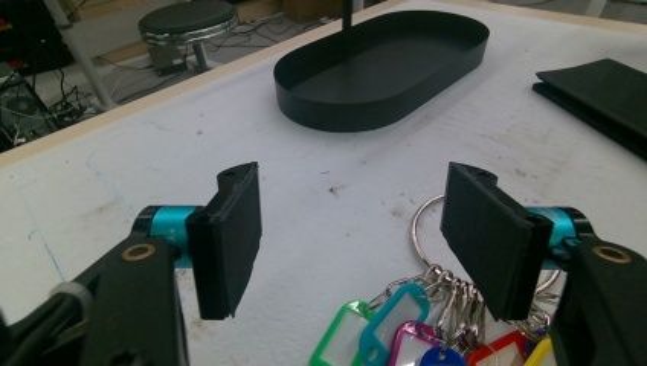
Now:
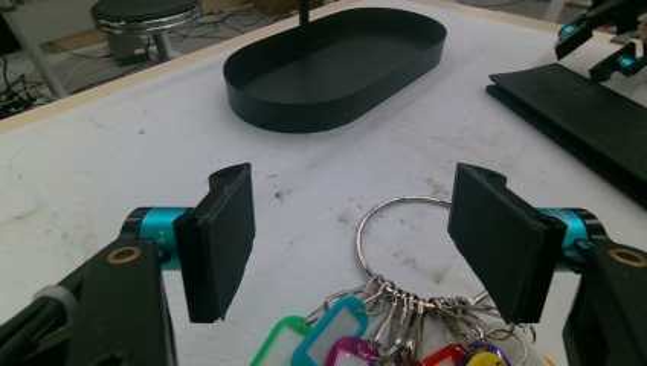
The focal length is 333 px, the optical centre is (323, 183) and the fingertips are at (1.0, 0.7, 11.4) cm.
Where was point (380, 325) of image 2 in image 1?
[442, 311]
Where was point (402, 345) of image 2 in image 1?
[467, 328]
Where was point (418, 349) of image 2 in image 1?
[481, 335]
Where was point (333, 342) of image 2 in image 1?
[397, 325]
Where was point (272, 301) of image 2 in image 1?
[334, 287]
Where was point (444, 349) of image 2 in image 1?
[509, 335]
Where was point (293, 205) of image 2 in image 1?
[347, 199]
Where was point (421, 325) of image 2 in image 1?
[483, 312]
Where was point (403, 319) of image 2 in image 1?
[464, 306]
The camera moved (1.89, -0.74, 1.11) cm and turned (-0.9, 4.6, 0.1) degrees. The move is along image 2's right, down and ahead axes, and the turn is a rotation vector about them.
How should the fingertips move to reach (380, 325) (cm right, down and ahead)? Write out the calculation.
Same point in image 1: (442, 311)
Lens distortion: small
With the camera's turn undone = (442, 311) rotated by (0.9, -4.6, -0.1) degrees = (412, 302)
Disparity in x = 412 - 380 = 32 px
Pixels from centre = 412 - 323 = 89 px
Depth = (focal length * move right - pixels from centre * move ahead) / disparity = (333 * 1.89 - 89 * 1.11) / 32 = (629.37 - 98.79) / 32 = 530.58 / 32 = 16.6 cm
Right of the camera = (x - centre x) * depth / focal length = (380 - 323) * 16.6 / 333 = 2.8 cm
Down from the camera = (y - centre y) * depth / focal length = (325 - 183) * 16.6 / 333 = 7.1 cm
Offset = (right, down, depth) - fingertips = (2.8, 7.1, 16.6) - (1.0, 0.7, 11.4) = (1.8, 6.4, 5.2) cm
Would the fingertips close on that exact spot? no
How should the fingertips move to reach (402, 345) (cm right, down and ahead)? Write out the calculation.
Same point in image 1: (467, 328)
Lens distortion: small
With the camera's turn undone = (467, 328) rotated by (0.9, -4.6, -0.1) degrees = (436, 317)
Disparity in x = 436 - 402 = 34 px
Pixels from centre = 436 - 323 = 113 px
Depth = (focal length * move right - pixels from centre * move ahead) / disparity = (333 * 1.89 - 113 * 1.11) / 34 = (629.37 - 125.43) / 34 = 503.94 / 34 = 14.8 cm
Right of the camera = (x - centre x) * depth / focal length = (402 - 323) * 14.8 / 333 = 3.5 cm
Down from the camera = (y - centre y) * depth / focal length = (345 - 183) * 14.8 / 333 = 7.2 cm
Offset = (right, down, depth) - fingertips = (3.5, 7.2, 14.8) - (1.0, 0.7, 11.4) = (2.5, 6.5, 3.4) cm
Would the fingertips close on that exact spot? no
